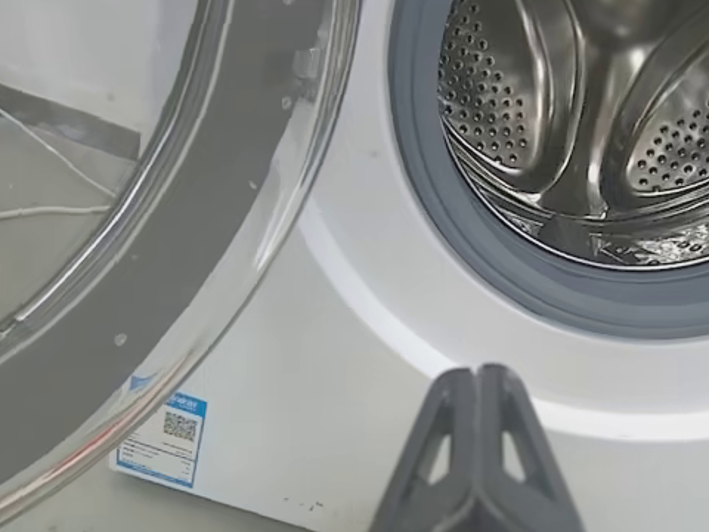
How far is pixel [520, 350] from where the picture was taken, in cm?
That's 52.0cm.
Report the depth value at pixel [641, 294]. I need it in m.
Maybe 0.492m.
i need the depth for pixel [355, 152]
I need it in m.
I'd say 0.483m.
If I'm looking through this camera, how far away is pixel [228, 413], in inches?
Its depth is about 23.6in.
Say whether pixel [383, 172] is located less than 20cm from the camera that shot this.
nope
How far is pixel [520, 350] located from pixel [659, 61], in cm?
About 40.9cm, straight-line.
